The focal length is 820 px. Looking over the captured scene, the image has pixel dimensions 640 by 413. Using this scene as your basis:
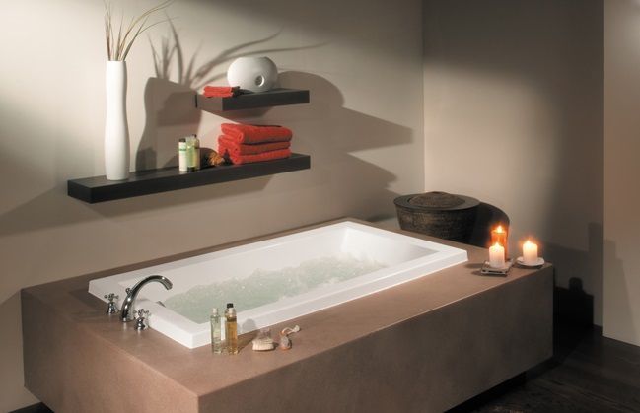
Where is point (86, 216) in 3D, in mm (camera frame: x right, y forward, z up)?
(-974, 3428, -41)

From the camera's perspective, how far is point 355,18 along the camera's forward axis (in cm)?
440

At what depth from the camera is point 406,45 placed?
15.4 ft

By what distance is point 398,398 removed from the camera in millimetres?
2928

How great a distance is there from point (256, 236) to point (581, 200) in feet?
5.33

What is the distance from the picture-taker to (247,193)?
4.02 m

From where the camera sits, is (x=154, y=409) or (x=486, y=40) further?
(x=486, y=40)

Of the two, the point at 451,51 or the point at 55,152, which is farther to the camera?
the point at 451,51

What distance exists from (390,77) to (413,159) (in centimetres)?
53

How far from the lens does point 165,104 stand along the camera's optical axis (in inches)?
143

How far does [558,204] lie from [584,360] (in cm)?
86

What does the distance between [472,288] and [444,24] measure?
196 cm

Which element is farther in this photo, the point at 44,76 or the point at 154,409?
the point at 44,76

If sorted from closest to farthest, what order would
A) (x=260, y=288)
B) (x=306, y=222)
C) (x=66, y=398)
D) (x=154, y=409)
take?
(x=154, y=409)
(x=66, y=398)
(x=260, y=288)
(x=306, y=222)

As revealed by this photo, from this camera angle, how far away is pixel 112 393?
275 centimetres

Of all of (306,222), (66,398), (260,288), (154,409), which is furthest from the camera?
(306,222)

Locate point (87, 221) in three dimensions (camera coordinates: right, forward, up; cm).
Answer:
(-97, 343, -6)

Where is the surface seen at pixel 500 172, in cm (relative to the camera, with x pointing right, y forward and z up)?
(98, 448, 19)

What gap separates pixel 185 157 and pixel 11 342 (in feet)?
3.38

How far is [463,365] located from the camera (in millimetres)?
3164

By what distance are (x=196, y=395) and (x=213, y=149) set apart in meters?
1.71

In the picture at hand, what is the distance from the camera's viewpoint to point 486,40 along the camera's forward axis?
174 inches

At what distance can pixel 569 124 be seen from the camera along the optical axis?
4.09 m
